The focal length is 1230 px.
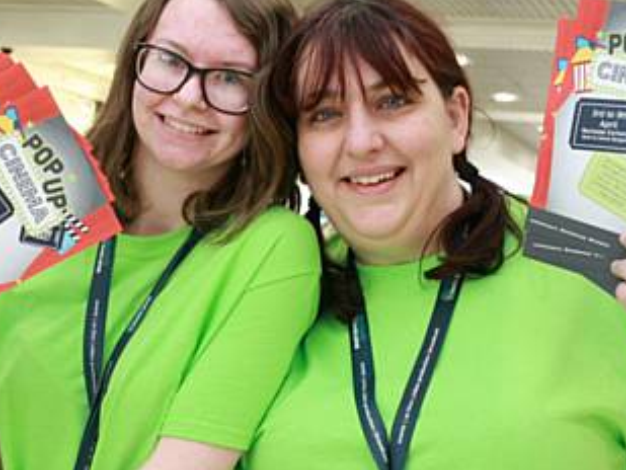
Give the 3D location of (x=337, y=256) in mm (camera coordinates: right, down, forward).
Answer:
(31, 27, 1587)

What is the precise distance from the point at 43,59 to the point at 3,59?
13374mm

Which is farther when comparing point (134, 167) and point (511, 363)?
point (134, 167)

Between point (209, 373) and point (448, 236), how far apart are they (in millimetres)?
338

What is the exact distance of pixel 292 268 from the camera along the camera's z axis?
1423mm

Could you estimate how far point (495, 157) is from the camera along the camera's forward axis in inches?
783

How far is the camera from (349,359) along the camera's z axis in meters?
1.45

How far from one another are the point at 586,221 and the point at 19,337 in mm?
682

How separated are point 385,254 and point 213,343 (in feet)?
0.85

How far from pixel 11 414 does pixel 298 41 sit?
1.85 ft

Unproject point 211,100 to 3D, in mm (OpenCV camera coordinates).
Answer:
(-123, -164, 1497)

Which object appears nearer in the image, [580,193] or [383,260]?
[580,193]

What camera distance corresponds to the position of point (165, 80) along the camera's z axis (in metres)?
1.50

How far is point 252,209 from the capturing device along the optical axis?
58.4 inches

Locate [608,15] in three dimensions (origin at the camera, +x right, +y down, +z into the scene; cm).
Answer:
(31, -23, 130)

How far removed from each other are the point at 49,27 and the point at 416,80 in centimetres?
1254

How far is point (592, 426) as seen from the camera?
4.45 feet

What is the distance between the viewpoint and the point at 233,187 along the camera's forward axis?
156 cm

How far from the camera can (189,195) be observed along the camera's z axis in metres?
1.55

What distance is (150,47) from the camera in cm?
151
